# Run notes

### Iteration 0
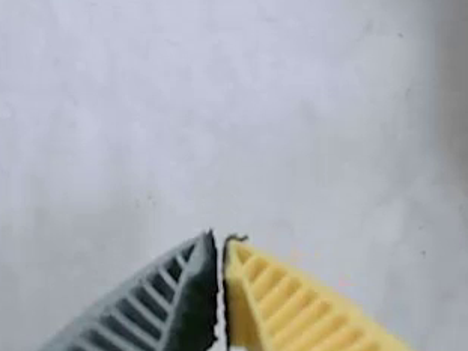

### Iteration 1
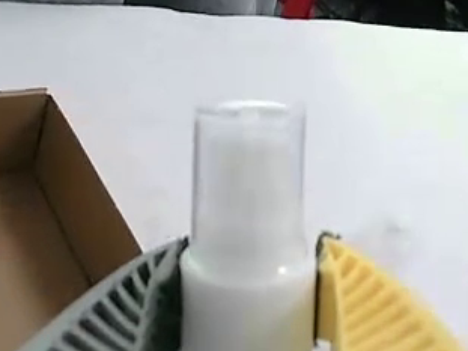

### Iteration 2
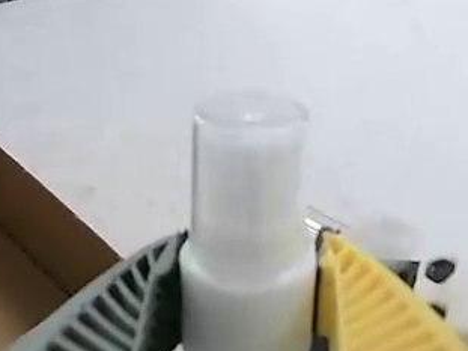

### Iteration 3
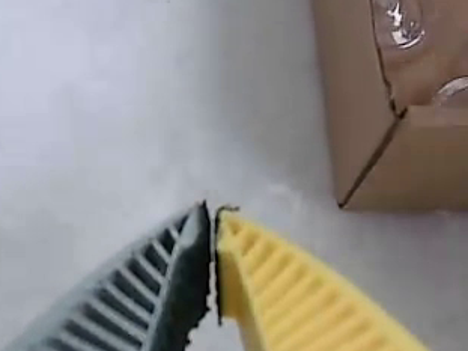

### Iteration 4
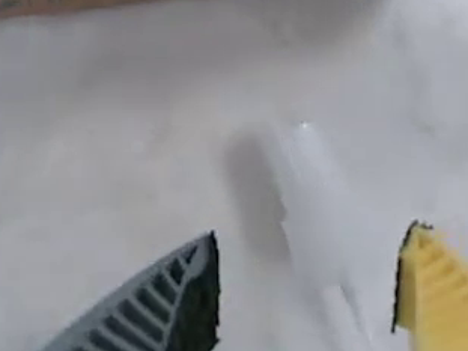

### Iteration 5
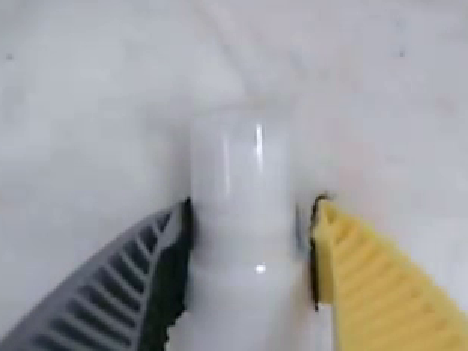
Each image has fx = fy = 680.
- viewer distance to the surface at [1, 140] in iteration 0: 207mm
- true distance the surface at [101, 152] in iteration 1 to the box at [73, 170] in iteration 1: 56mm
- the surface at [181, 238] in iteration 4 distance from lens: 176mm
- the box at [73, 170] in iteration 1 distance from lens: 335mm
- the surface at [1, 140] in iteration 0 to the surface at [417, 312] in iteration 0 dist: 131mm
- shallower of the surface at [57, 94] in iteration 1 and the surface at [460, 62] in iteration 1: the surface at [57, 94] in iteration 1
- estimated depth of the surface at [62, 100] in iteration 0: 214mm
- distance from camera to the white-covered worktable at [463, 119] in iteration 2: 468mm
